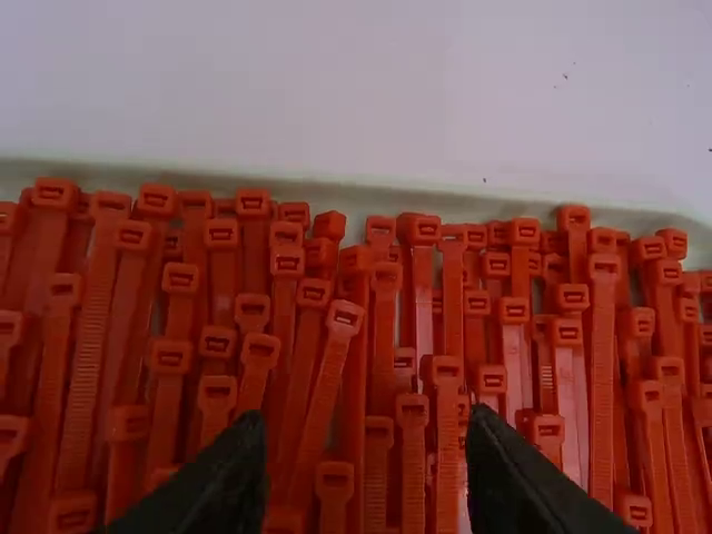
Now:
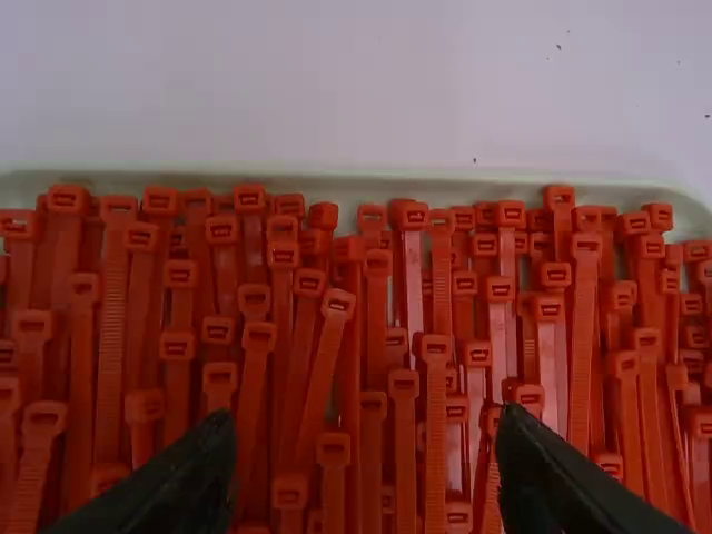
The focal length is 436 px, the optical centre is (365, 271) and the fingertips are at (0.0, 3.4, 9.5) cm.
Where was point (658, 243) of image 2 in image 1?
[675, 268]
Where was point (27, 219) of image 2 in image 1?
[7, 212]
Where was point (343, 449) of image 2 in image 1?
[345, 480]
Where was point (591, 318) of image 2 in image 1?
[611, 344]
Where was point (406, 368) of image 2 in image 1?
[414, 393]
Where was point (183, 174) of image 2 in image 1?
[182, 173]
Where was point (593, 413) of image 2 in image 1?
[616, 448]
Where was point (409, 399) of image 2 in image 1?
[419, 427]
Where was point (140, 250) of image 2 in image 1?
[131, 250]
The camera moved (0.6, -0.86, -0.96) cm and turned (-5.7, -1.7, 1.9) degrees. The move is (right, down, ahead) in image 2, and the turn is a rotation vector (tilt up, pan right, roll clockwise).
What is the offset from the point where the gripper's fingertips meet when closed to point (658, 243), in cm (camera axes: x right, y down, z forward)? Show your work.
Match in image 1: (675, 268)
Lens distortion: small
Without the rotation = (675, 268) rotated by (5.7, 1.7, -1.9) degrees = (696, 213)
Disparity in x = 696 - 658 = 38 px
Pixels from centre = 696 - 365 = 331 px
Depth = (focal length * move right - pixels from centre * move ahead) / disparity = (436 * 0.6 - 331 * (-0.96)) / 38 = (261.6 - (-317.76)) / 38 = 579.36 / 38 = 15.2 cm
Right of the camera = (x - centre x) * depth / focal length = (658 - 365) * 15.2 / 436 = 10.2 cm
Down from the camera = (y - centre y) * depth / focal length = (243 - 271) * 15.2 / 436 = -1.0 cm
Offset = (right, down, depth) - fingertips = (10.2, -1.0, 15.2) - (0.0, 3.4, 9.5) = (10.2, -4.4, 5.7) cm
Would closing now pinch that exact spot? no
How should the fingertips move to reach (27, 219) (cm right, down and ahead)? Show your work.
Match in image 1: (7, 212)
Lens distortion: small
Without the rotation = (7, 212) rotated by (5.7, 1.7, -1.9) degrees = (20, 181)
Disparity in y = 181 - 219 = -38 px
Pixels from centre = 181 - 271 = -90 px
Depth = (focal length * move down - pixels from centre * move ahead) / disparity = (436 * (-0.86) - (-90) * (-0.96)) / (-38) = (-374.96 - 86.4) / (-38) = -461.36 / (-38) = 12.1 cm
Right of the camera = (x - centre x) * depth / focal length = (27 - 365) * 12.1 / 436 = -9.4 cm
Down from the camera = (y - centre y) * depth / focal length = (219 - 271) * 12.1 / 436 = -1.4 cm
Offset = (right, down, depth) - fingertips = (-9.4, -1.4, 12.1) - (0.0, 3.4, 9.5) = (-9.4, -4.8, 2.6) cm
Would closing now pinch that exact spot? no
